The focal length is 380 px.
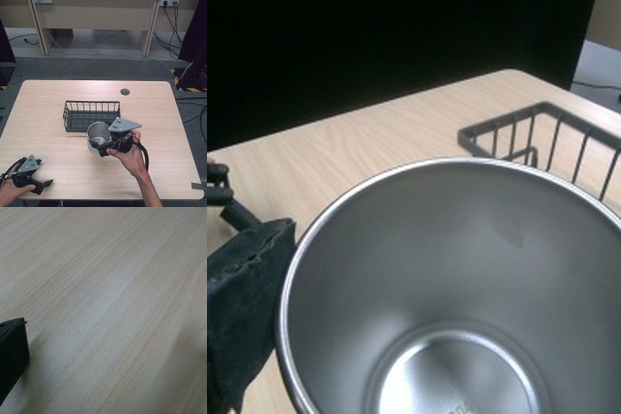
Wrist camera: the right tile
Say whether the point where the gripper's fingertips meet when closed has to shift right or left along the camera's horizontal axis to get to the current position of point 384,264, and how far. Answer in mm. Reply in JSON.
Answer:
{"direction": "left", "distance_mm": 21}

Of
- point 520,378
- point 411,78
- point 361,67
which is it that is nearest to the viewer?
point 520,378

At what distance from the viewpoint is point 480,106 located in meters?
0.525

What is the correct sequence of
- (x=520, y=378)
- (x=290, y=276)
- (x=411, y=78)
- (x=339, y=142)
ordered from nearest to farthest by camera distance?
1. (x=290, y=276)
2. (x=520, y=378)
3. (x=339, y=142)
4. (x=411, y=78)

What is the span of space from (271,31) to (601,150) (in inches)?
24.50

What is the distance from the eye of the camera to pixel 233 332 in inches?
2.48

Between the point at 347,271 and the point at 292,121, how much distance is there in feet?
2.638

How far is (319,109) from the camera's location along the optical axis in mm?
849

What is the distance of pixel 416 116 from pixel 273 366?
14.06 inches

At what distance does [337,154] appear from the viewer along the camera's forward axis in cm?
44.1

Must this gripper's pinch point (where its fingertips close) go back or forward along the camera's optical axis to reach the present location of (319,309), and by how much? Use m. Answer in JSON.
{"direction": "back", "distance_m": 0.026}

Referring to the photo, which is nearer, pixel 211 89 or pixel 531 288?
pixel 531 288

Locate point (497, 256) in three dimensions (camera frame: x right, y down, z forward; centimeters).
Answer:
(2.4, 1.4, 10.5)

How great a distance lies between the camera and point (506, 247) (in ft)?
0.339

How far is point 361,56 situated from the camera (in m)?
0.835

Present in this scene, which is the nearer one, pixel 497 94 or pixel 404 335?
pixel 404 335

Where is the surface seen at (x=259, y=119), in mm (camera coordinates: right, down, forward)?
(-320, -181, 791)

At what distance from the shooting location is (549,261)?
0.096 meters

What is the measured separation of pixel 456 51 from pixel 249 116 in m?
0.532

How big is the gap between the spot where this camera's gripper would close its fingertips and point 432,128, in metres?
0.384

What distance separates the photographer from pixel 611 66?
2282 mm

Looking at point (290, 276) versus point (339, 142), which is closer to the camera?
point (290, 276)

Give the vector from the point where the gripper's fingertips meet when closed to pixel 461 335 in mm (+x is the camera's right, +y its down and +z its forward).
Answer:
(1, 33, 3)

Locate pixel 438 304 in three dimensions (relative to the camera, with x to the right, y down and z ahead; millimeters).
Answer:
(8, 29, 113)

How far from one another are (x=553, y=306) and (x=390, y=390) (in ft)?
0.157

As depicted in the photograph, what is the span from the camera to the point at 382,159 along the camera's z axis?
429 millimetres
